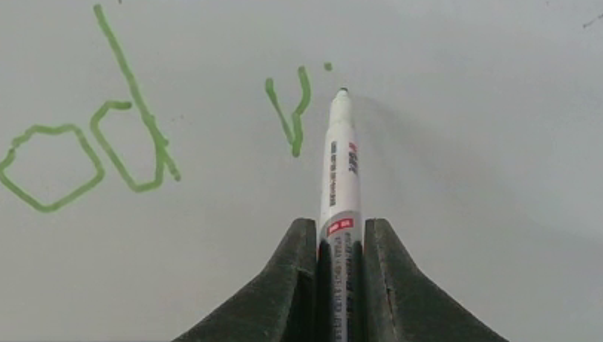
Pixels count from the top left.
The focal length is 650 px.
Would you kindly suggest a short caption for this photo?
Robot gripper writing on a whiteboard
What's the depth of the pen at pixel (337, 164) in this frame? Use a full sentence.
The distance between the lens and the pen at pixel (337, 164) is 17.5 cm.
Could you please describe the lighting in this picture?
Soft and fairly dim, with faint shadows
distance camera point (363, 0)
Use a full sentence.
By my estimate, point (363, 0) is 21.8 cm from the camera.
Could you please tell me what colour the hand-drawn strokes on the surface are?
Green
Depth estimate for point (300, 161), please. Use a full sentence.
In this image, the depth of point (300, 161) is roughly 24.3 cm.
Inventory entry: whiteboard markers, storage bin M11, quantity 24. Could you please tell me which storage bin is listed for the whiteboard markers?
The whiteboard markers are listed in storage bin M11.
